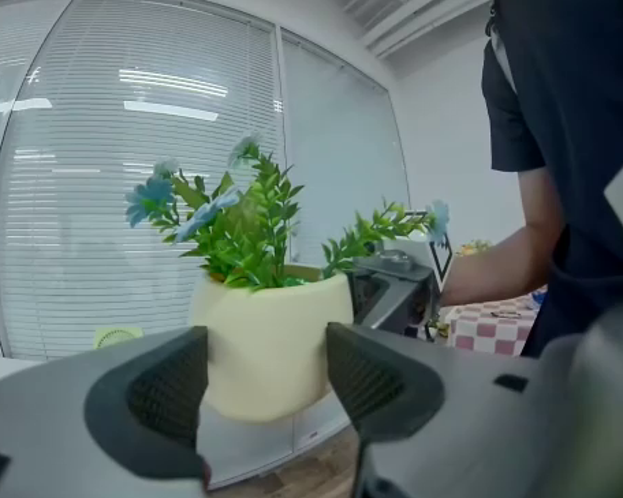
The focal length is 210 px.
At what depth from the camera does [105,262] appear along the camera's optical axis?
1.362 ft

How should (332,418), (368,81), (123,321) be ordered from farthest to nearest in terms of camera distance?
(368,81)
(332,418)
(123,321)

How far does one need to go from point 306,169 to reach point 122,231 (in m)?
0.72

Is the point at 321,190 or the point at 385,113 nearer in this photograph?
the point at 321,190

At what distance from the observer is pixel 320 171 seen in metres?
0.87

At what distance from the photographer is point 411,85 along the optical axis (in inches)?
50.48

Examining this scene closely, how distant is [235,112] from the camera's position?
63.5cm

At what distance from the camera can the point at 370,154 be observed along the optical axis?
43.47 inches

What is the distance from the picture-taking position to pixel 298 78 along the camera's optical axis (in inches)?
32.07

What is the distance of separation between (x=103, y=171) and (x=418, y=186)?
5.402ft

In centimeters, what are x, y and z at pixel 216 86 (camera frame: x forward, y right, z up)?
(58.2, -33.1, 62.0)

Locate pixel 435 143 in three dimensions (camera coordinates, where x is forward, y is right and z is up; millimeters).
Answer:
(1244, 865, 680)

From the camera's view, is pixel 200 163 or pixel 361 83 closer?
pixel 200 163

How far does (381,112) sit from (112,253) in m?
1.63

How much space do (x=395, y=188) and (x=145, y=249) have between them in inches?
51.84

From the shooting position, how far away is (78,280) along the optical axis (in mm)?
362

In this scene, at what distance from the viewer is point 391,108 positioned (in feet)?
4.31

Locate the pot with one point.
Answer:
(268,341)
